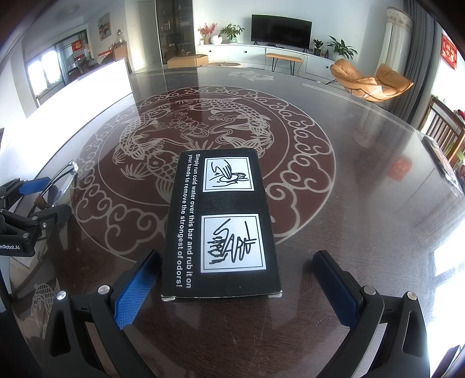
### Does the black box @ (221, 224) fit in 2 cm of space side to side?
No

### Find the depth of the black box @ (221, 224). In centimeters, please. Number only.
8.7

